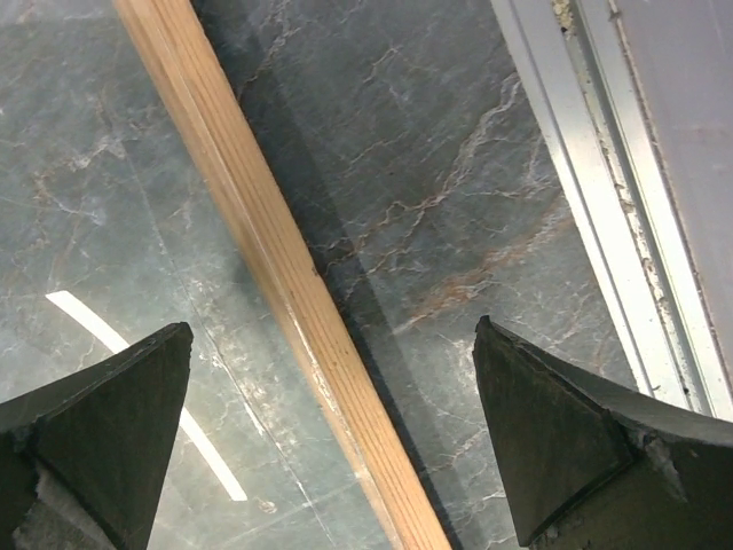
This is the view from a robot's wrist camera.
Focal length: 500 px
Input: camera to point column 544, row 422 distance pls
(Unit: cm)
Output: 10 centimeters
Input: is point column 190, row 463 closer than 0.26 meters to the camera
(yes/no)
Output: yes
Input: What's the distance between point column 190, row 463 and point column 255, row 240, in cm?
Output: 10 centimeters
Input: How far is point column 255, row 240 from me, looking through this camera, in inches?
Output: 6 inches
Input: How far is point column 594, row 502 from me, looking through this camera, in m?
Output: 0.08 meters
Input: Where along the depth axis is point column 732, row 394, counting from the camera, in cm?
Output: 23 centimeters
